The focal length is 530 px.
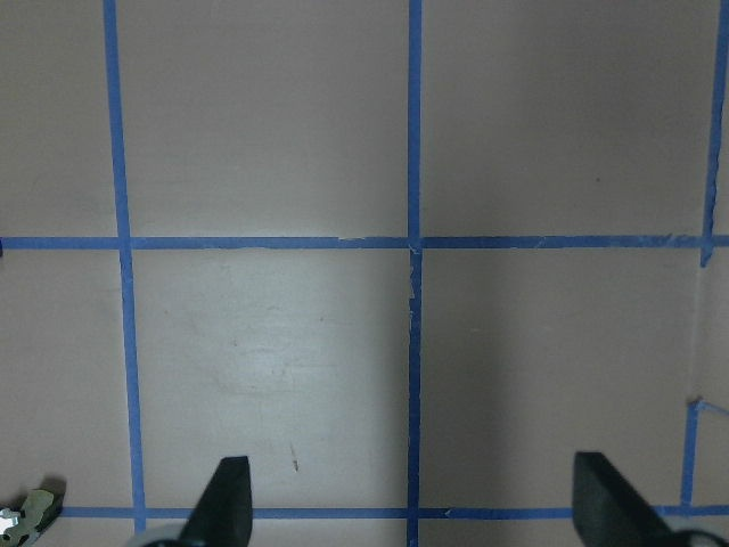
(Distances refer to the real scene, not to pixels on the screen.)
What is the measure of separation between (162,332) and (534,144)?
0.35 metres

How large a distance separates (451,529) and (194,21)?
480 mm

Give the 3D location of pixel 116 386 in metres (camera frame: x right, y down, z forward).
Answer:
(-0.216, 0.096, 0.454)

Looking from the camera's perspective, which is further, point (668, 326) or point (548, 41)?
point (668, 326)

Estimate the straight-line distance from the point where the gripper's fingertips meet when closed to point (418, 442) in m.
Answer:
0.32

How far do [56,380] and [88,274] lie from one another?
9.8 centimetres

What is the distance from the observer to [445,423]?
45.9 cm

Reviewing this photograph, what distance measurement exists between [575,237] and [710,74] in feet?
0.54

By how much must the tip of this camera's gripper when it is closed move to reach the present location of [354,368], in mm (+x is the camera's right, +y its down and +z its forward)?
(-23, 22, 292)

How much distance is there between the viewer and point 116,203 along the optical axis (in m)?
0.43

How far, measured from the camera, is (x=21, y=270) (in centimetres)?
44.1

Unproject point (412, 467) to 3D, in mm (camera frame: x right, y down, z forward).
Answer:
(40, 169, 464)

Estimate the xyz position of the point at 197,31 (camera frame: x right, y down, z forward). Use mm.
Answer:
(-134, -193, 417)

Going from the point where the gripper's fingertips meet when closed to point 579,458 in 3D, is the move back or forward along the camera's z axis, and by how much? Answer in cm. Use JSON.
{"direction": "back", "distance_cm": 2.0}

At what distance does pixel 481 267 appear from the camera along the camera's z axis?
442 mm

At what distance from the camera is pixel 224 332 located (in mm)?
448

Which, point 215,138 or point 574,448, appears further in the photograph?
point 574,448

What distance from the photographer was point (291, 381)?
45.4cm

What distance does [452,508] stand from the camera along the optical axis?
468 mm

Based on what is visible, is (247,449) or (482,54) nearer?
(482,54)

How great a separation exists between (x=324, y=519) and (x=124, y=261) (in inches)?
11.12

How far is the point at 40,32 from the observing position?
416 millimetres

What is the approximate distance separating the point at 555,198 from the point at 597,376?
0.515ft

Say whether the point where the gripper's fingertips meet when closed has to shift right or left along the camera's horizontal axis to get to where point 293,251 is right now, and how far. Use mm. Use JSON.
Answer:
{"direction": "left", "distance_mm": 74}

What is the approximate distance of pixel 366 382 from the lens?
0.45 metres
